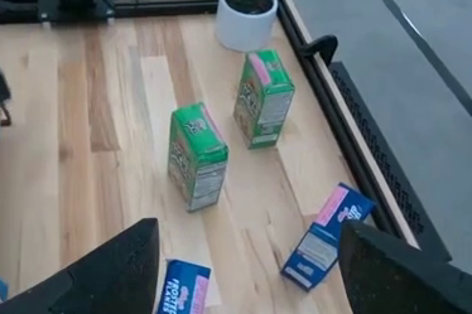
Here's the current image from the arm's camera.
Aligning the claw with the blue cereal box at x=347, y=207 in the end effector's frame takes 125mm to the right and 127mm down.
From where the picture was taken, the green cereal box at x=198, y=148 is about 438mm away.
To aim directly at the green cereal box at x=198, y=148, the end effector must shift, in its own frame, down.
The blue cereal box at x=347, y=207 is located 330mm from the end effector's fingertips.
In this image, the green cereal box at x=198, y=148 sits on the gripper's left.
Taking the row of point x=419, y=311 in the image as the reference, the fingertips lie above it.
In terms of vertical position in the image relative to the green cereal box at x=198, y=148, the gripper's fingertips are further down.
